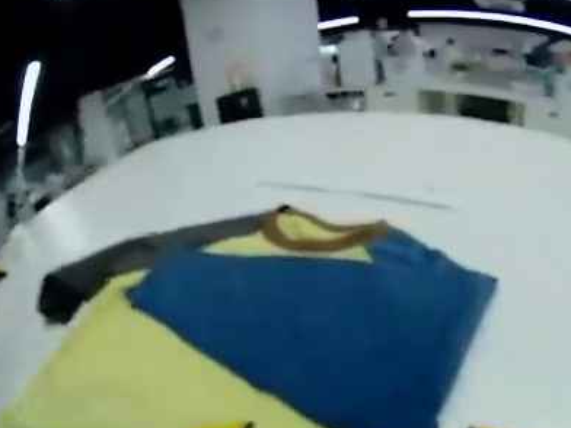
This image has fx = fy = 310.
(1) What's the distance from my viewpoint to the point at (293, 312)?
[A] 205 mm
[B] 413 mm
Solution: [A]
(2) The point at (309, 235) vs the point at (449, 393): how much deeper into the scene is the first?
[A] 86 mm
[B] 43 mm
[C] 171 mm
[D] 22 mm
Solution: [C]
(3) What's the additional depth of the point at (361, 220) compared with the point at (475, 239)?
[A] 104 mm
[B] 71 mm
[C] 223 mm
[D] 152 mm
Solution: [B]
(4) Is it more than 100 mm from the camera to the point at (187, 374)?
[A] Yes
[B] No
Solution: [A]
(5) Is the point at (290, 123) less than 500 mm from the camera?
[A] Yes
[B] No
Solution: [B]
